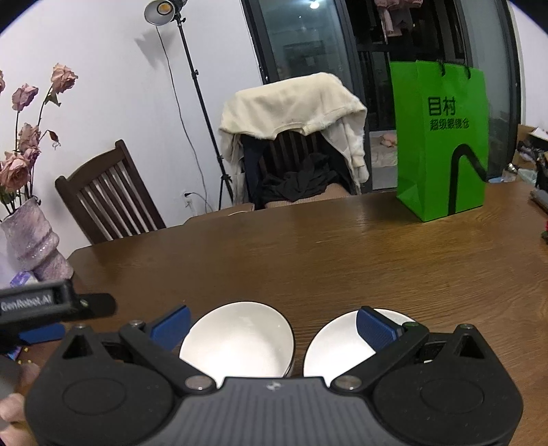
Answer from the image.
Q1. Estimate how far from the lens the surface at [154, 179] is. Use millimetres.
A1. 1202 mm

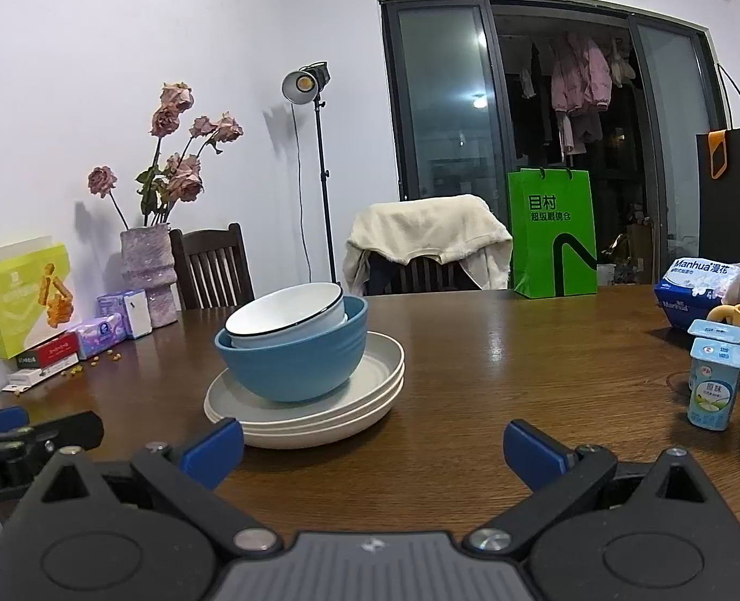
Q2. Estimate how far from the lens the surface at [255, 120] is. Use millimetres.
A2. 1722 mm

